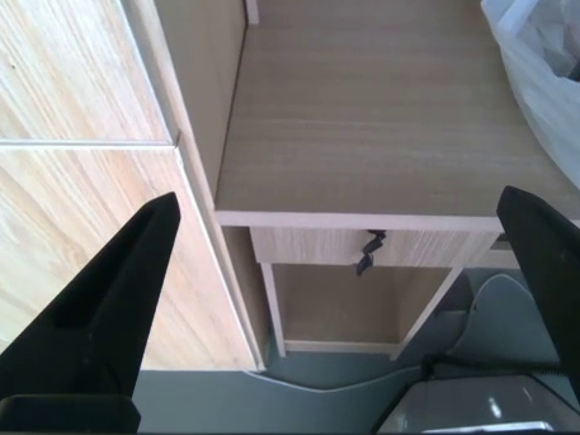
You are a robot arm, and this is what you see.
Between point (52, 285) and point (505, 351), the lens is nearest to point (52, 285).
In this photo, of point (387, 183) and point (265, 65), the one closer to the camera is point (387, 183).
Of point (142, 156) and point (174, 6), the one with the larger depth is point (142, 156).
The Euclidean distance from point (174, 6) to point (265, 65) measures 10.6 inches.
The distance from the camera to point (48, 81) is 11.0 inches.
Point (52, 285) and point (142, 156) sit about 13.0 inches from each other.
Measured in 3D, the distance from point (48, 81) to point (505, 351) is 42.9 inches.
